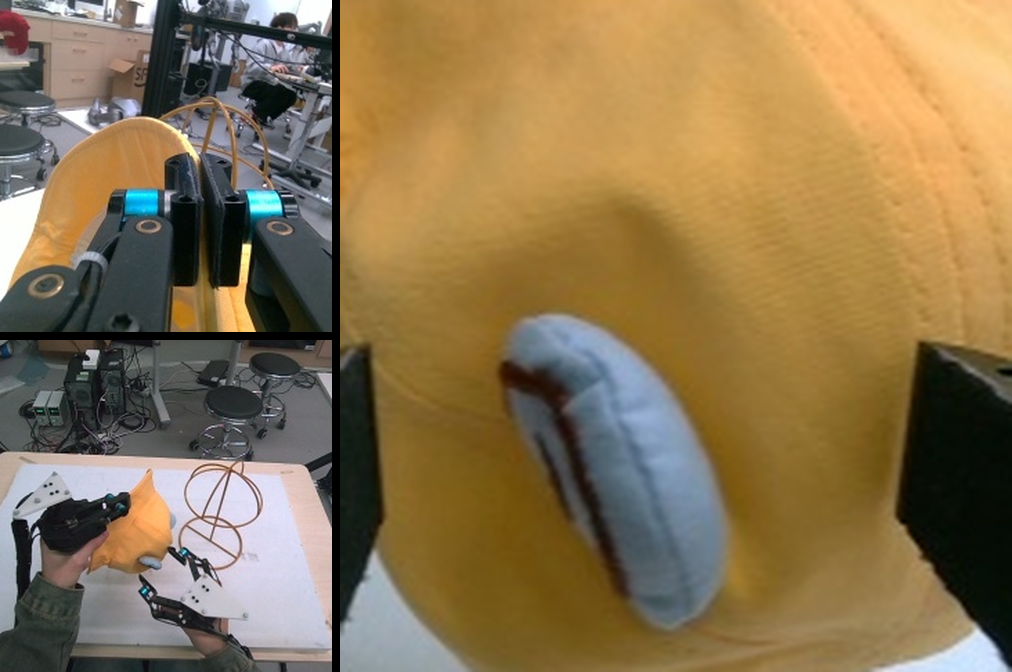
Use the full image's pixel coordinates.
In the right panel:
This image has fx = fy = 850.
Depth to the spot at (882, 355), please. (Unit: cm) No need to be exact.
12cm

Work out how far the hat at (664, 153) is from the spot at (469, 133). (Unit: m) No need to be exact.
0.03m

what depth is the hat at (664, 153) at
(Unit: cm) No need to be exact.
12cm

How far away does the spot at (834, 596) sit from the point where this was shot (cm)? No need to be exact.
13cm

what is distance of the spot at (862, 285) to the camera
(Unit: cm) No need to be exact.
12cm

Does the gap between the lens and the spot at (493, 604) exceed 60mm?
Yes

